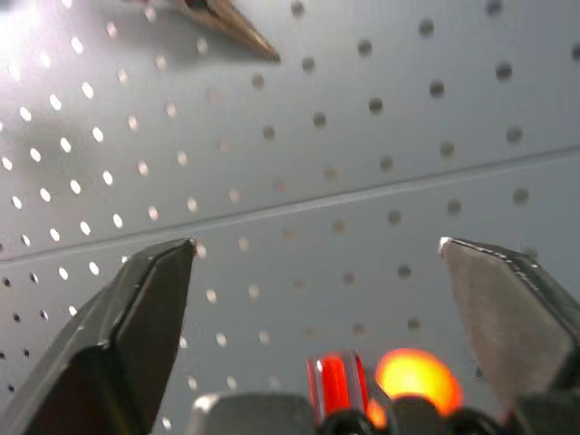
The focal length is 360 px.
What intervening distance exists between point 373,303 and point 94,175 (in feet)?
0.579

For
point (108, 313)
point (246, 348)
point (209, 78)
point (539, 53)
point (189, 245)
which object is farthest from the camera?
point (246, 348)

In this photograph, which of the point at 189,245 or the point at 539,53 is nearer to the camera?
the point at 189,245

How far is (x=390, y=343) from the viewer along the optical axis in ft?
0.632

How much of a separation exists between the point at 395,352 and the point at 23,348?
0.255 metres

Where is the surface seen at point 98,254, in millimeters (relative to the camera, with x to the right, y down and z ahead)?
(-119, 21, 222)

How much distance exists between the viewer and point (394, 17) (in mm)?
163

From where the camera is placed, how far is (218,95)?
7.35 inches

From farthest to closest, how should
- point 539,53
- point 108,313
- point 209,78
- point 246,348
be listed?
point 246,348 > point 209,78 > point 539,53 > point 108,313

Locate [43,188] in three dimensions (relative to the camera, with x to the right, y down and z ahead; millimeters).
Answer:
(-152, -20, 220)

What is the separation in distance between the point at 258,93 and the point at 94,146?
0.103 meters

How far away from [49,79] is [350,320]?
8.67 inches

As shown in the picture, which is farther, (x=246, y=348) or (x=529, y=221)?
(x=246, y=348)

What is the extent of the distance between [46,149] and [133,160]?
59 millimetres

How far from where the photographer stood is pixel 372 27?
166 millimetres

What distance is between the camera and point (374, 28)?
166 millimetres

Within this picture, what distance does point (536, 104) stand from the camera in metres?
0.159

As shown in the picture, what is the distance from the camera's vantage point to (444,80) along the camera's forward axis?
0.164 meters

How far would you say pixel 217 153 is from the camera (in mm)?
194

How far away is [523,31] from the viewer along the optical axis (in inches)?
6.07

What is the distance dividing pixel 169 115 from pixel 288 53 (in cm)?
7.2

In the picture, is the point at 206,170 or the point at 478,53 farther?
the point at 206,170

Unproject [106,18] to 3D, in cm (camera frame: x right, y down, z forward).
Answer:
(-9.9, -10.9, 19.1)
